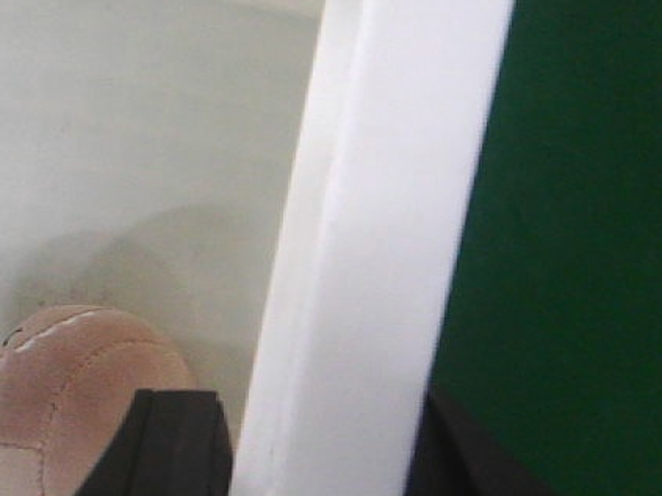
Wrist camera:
Give a pixel on a round stitched pinkish ball, and its distance along the optical axis in centimeters.
Answer:
column 61, row 406, 23.1 cm
Give the depth of point column 396, row 219 relative to the camera.
Answer:
8.0 cm.
